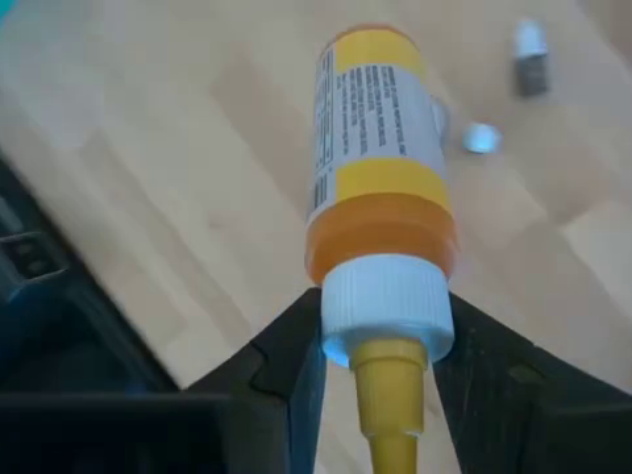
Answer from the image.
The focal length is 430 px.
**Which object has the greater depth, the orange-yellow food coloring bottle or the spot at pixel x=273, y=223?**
The spot at pixel x=273, y=223

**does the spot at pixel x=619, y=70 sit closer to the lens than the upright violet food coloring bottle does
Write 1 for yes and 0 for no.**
I can't spot any upright violet food coloring bottle.

